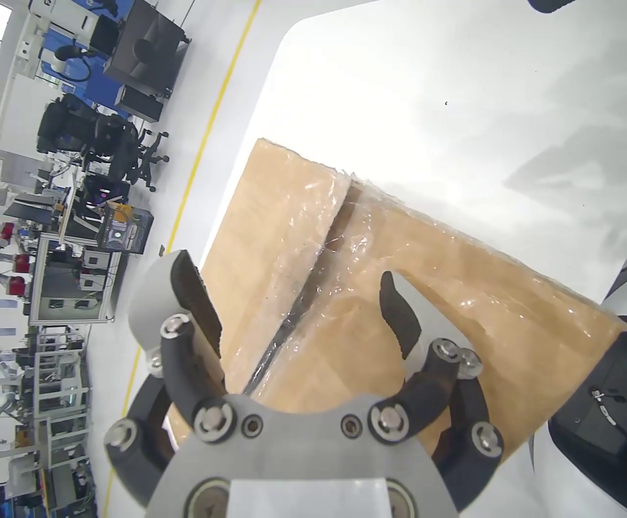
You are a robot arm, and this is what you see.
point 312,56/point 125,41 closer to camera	point 312,56
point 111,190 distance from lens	3.26 m
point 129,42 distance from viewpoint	2.35 m
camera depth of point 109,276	2.85 m
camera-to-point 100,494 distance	3.02 m
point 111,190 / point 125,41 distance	1.87 m
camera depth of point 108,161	2.92 m
